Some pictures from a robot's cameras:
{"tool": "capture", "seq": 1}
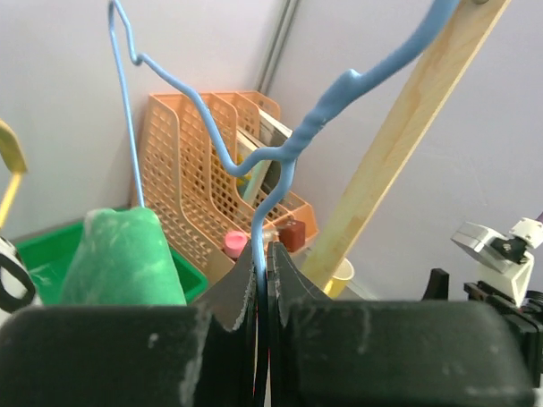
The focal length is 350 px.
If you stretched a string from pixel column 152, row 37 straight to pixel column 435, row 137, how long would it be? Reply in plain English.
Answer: That's roughly 57.8 cm.
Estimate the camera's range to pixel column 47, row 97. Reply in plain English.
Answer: 53.2 cm.
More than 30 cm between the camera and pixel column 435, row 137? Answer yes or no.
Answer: Yes.
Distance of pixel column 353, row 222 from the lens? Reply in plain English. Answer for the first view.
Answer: 24.8 cm.
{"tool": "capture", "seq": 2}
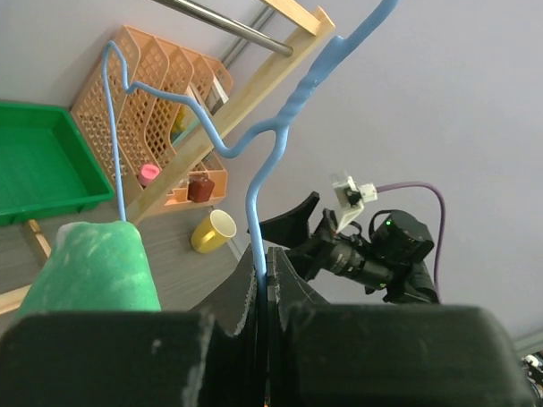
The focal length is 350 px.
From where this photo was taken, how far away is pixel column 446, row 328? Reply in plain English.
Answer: Roughly 3.3 cm from the viewpoint.
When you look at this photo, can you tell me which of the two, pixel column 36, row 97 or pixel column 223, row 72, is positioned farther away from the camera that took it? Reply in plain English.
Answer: I'd go with pixel column 223, row 72.
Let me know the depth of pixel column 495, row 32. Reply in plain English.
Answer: Maybe 70.7 cm.
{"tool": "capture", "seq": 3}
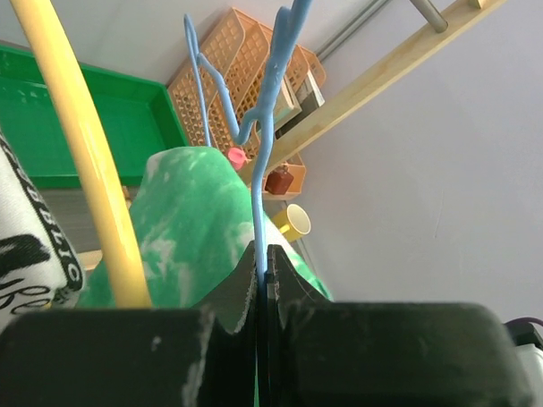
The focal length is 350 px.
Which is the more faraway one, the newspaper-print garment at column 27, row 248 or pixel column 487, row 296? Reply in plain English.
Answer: Pixel column 487, row 296 is further away.
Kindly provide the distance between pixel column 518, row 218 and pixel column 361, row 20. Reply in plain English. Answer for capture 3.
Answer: approx 63.2 cm
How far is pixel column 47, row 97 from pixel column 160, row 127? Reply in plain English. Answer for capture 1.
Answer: approx 19.1 cm
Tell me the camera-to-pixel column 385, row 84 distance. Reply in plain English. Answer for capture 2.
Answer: Roughly 82.7 cm from the viewpoint.
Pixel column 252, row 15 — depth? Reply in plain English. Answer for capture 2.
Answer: The depth is 94.7 cm.
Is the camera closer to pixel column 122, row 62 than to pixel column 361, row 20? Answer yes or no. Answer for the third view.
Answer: Yes.
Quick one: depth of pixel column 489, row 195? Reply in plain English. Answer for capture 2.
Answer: Its depth is about 74.2 cm.
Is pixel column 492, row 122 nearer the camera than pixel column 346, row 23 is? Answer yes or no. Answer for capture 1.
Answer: Yes.
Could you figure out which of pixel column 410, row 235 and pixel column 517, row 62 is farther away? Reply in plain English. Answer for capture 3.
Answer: Pixel column 410, row 235 is the more distant one.
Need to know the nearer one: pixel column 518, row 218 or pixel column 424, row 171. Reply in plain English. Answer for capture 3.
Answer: That's pixel column 518, row 218.
